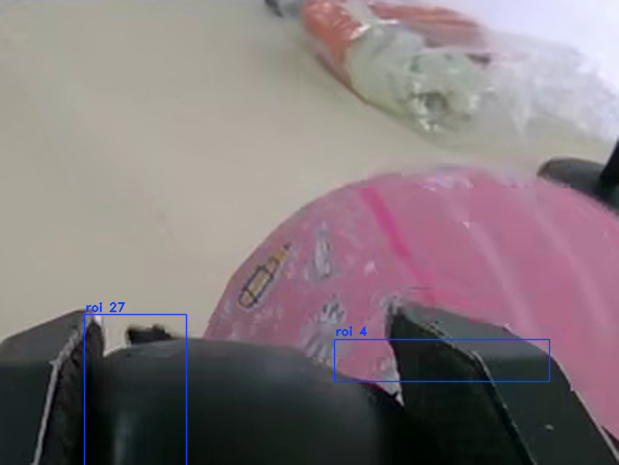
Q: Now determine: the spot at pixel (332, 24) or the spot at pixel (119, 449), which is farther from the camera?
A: the spot at pixel (332, 24)
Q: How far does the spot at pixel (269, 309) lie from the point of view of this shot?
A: 270 mm
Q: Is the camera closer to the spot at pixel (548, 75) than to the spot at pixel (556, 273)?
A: no
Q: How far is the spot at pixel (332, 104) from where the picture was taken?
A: 771 mm
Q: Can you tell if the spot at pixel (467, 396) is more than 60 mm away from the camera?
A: yes
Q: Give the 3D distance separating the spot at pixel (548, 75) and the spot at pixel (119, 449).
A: 730 mm
